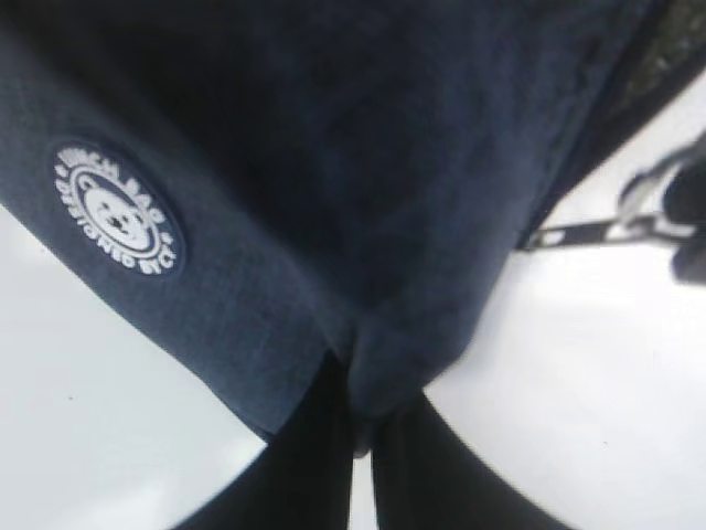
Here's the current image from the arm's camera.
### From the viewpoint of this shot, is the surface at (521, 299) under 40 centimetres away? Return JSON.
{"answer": true}

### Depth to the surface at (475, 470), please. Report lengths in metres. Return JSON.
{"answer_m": 0.075}

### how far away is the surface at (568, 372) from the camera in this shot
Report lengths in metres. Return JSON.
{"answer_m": 0.198}

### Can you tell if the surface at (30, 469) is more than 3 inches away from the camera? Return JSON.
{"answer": true}

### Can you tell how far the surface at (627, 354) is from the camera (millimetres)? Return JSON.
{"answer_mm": 200}

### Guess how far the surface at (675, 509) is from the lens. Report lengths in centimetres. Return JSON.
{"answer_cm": 18.7}

